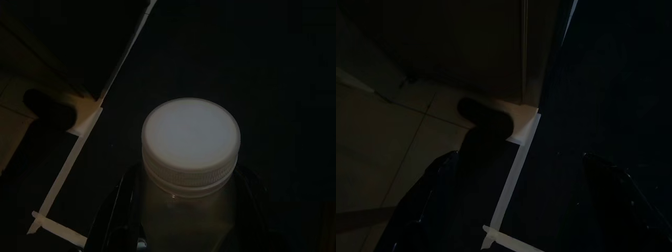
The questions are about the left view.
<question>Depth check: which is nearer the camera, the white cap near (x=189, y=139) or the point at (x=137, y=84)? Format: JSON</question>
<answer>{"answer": "white cap near (x=189, y=139)"}</answer>
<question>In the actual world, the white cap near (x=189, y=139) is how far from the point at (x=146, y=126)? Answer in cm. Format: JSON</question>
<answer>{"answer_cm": 1.6}</answer>
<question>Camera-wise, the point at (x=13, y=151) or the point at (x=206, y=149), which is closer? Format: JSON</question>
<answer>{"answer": "point at (x=206, y=149)"}</answer>
